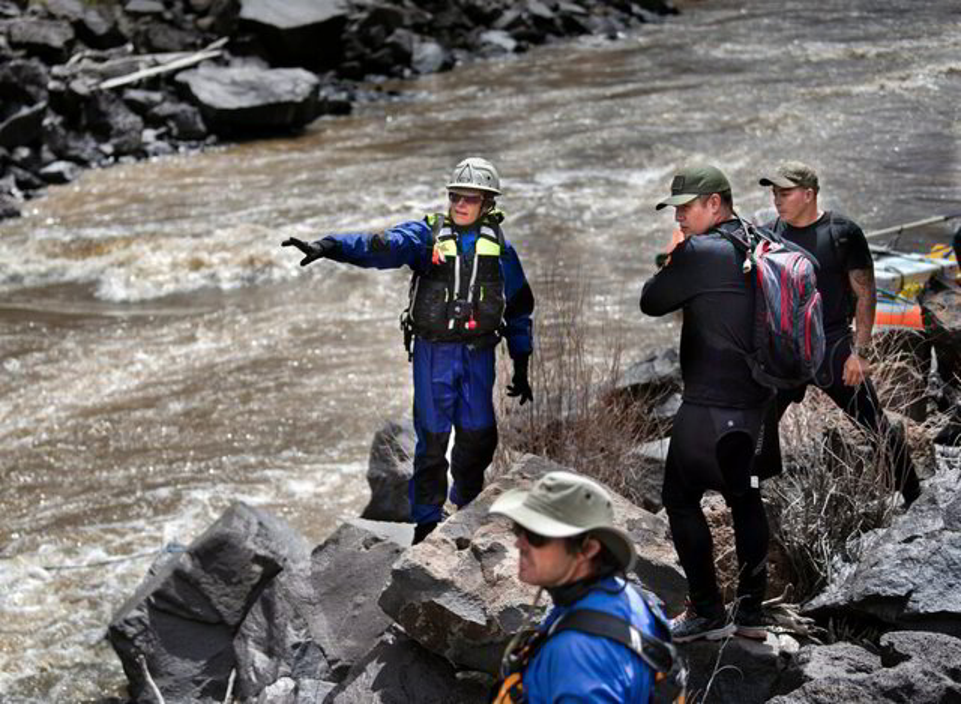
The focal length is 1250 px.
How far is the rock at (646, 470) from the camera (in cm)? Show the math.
Opposite edges: (662, 438), (655, 512)
Real span ≈ 33.8 cm
Apparent span = √((662 - 655)² + (512 - 438)²) = 74 px
Distance = focal length · real span / apparent span = 1250 · 33.8 / 74 = 570.9 cm
